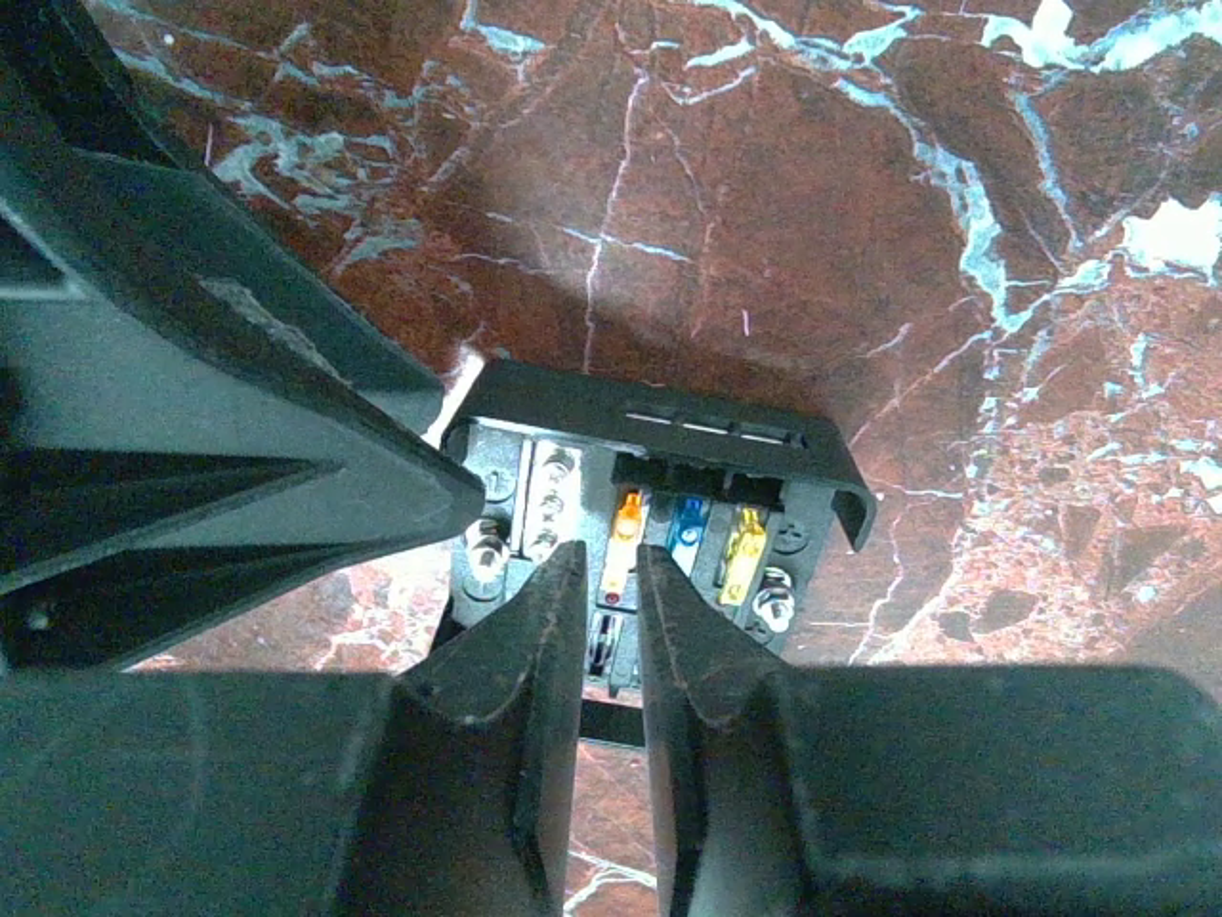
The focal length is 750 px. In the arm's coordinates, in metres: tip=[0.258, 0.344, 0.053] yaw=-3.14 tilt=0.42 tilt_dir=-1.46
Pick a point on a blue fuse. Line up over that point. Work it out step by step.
Blue fuse: pixel (690, 524)
Spot straight below the gripper: (587, 555)
Gap right in the picture ~ 0.021 m
Gap up in the picture ~ 0.002 m
Picture right, in the arm's axes = (cos(yaw), sin(yaw)) = (cos(-3.14), sin(-3.14)) = (-1.000, -0.002)
Picture up, in the arm's axes = (-sin(yaw), cos(yaw)) = (0.002, -1.000)
Move = gap right * picture right + gap up * picture up = 0.021 * (-1.000, -0.002) + 0.002 * (0.002, -1.000) = (-0.021, -0.002) m
Goal = tip + move = (0.258, 0.344) + (-0.021, -0.002) = (0.237, 0.342) m
Distance to move = sqrt((-0.021)**2 + (-0.002)**2) = 0.021 m
Lined up to begin with (within 0.02 m)? 0.021 >= 0.02, so no
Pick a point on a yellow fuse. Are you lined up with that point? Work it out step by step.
Yellow fuse: pixel (745, 549)
Spot straight below the gripper: (587, 555)
Gap right in the picture ~ 0.032 m
Gap up in the picture ~ -0.002 m
Picture right, in the arm's axes = (cos(yaw), sin(yaw)) = (cos(-3.14), sin(-3.14)) = (-1.000, -0.002)
Picture up, in the arm's axes = (-sin(yaw), cos(yaw)) = (0.002, -1.000)
Move = gap right * picture right + gap up * picture up = 0.032 * (-1.000, -0.002) + (-0.002) * (0.002, -1.000) = (-0.032, 0.002) m
Goal = tip + move = (0.258, 0.344) + (-0.032, 0.002) = (0.226, 0.346) m
Distance to move = sqrt((-0.032)**2 + 0.002**2) = 0.032 m
Lined up (within 0.02 m)? 0.032 >= 0.02, so no
